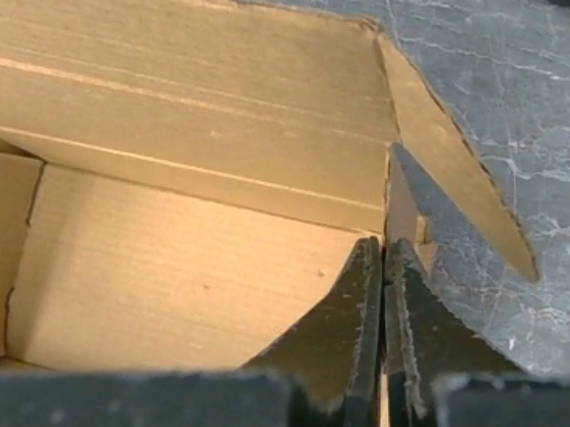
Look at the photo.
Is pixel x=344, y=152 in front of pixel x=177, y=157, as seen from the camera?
yes
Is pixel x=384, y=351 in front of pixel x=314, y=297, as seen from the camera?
yes
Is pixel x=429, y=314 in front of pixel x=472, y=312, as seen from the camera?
yes
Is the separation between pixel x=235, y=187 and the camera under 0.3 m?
yes
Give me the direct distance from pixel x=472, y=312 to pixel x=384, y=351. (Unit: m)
0.191
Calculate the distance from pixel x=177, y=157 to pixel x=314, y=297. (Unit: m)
0.093
